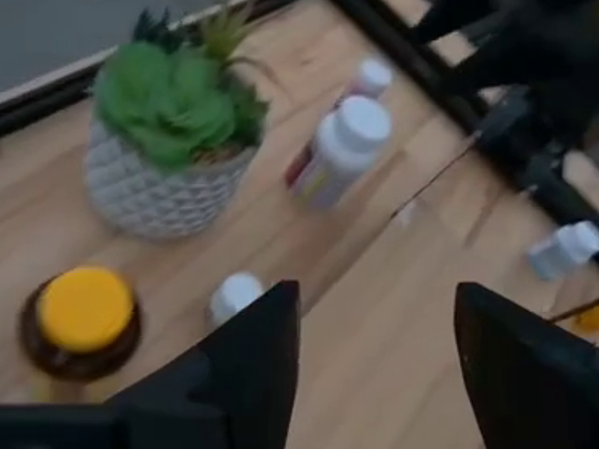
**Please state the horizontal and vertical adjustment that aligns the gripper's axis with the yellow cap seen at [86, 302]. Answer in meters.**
left 0.154 m and down 0.090 m

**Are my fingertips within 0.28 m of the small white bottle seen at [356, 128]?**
no

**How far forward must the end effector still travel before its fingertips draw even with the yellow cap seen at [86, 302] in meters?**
0.165 m

